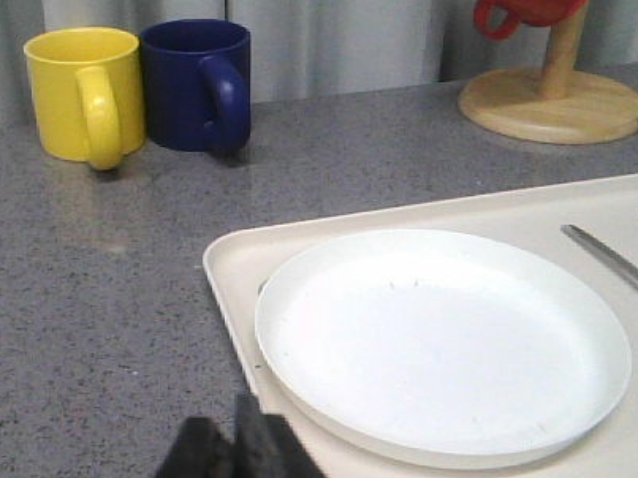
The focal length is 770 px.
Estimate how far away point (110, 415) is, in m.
0.377
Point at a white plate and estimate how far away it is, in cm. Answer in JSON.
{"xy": [439, 349], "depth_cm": 40.7}
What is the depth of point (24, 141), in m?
0.646
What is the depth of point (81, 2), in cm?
63.0
